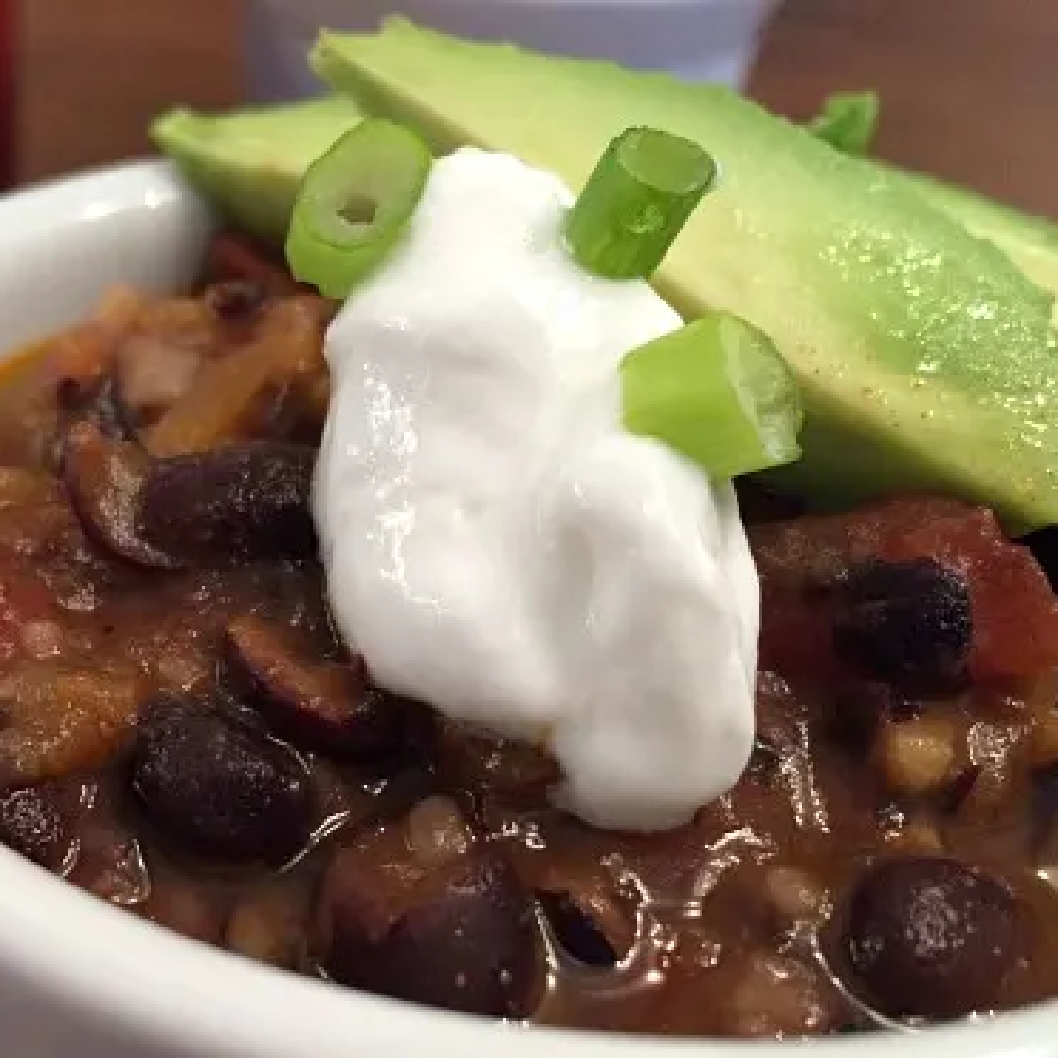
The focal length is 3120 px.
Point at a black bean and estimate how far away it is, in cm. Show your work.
Location: (436, 937)
Edge pixels: (325, 914), (536, 957)
Size in the image = √((536 − 325)² + (957 − 914)²) = 215 px
True size ≈ 1.1 cm
Distance = focal length × true size ÷ size in the image = 3120 × 1.1 ÷ 215 = 16.0 cm
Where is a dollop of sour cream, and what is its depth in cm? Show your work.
Location: (530, 507)
Edge pixels: (433, 166), (661, 826)
Size in the image = √((661 − 433)² + (826 − 166)²) = 698 px
True size ≈ 3.7 cm
Distance = focal length × true size ÷ size in the image = 3120 × 3.7 ÷ 698 = 16.5 cm
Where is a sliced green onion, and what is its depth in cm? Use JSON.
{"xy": [715, 396], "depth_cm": 16.3}
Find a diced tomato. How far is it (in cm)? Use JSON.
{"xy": [908, 536], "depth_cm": 17.6}
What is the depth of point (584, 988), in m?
0.17
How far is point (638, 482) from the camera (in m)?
0.16
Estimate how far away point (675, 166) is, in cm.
17.0
